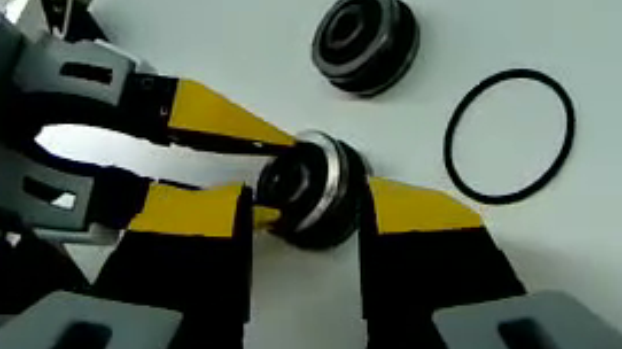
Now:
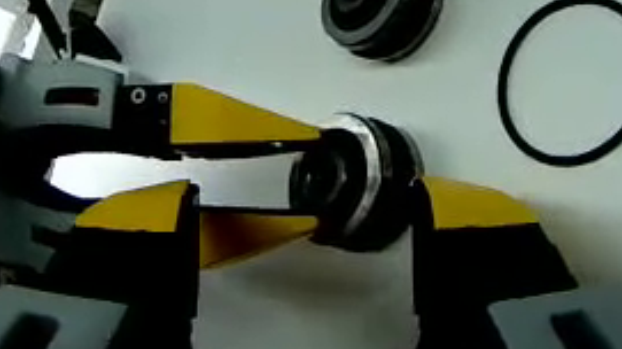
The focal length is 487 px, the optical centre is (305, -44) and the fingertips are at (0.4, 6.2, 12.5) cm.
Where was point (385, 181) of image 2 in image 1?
[340, 195]
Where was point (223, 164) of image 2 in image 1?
[206, 155]
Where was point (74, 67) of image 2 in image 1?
[91, 47]
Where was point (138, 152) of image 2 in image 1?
[134, 132]
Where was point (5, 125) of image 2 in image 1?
[19, 85]
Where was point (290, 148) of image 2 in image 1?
[267, 150]
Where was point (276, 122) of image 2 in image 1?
[262, 127]
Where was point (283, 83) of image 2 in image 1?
[267, 96]
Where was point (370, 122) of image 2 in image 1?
[337, 143]
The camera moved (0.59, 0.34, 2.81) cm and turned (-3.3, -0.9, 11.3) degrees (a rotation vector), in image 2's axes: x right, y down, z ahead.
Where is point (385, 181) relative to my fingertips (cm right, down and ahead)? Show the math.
Same point in image 1: (340, 195)
Lens distortion: too large to triangulate
Estimated depth ≈ 11.7 cm
Right of the camera ≈ 2.1 cm
Down from the camera ≈ 5.9 cm
Offset = (right, down, depth) − fingertips = (2.1, 5.9, 11.7) − (0.4, 6.2, 12.5) = (1.7, -0.3, -0.8) cm
Between the fingers? yes
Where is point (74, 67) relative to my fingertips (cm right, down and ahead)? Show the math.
Same point in image 1: (91, 47)
Lens distortion: too large to triangulate
Estimated depth ≈ 15.8 cm
Right of the camera ≈ -8.3 cm
Down from the camera ≈ 4.0 cm
Offset = (right, down, depth) − fingertips = (-8.3, 4.0, 15.8) − (0.4, 6.2, 12.5) = (-8.7, -2.2, 3.3) cm
Between the fingers? no
